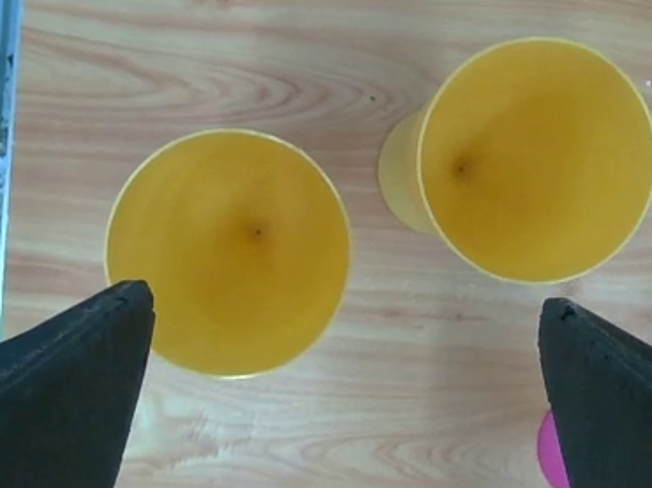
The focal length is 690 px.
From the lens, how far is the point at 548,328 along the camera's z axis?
14.2cm

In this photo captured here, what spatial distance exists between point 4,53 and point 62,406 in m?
0.35

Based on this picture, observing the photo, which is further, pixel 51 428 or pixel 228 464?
pixel 228 464

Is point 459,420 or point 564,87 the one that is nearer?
point 564,87

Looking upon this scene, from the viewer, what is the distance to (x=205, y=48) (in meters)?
0.39

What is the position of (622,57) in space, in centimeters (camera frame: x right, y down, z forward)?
(17.2, -10.8, 38.8)

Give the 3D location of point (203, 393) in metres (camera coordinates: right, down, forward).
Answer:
(-0.070, 0.086, 0.402)

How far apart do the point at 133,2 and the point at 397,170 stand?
176 mm

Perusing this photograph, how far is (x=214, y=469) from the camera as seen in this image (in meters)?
0.41

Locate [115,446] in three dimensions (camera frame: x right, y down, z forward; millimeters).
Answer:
(-40, 38, 132)

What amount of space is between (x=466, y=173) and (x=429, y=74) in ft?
0.22

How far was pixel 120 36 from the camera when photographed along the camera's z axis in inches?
15.19

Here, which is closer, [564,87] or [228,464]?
[564,87]

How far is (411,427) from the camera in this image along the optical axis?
40.4 centimetres

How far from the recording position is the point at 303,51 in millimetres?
387

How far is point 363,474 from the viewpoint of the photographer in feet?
1.33

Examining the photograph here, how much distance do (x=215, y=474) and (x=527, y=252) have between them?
0.23 meters

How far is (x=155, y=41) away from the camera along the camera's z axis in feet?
1.27

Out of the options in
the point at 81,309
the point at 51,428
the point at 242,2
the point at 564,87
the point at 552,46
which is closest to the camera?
the point at 51,428

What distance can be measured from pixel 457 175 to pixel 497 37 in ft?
0.29

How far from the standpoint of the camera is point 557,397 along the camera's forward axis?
135 millimetres

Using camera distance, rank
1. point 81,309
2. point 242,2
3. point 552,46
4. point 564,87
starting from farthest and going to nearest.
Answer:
point 242,2 > point 564,87 > point 552,46 > point 81,309

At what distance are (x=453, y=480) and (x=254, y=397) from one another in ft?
0.42
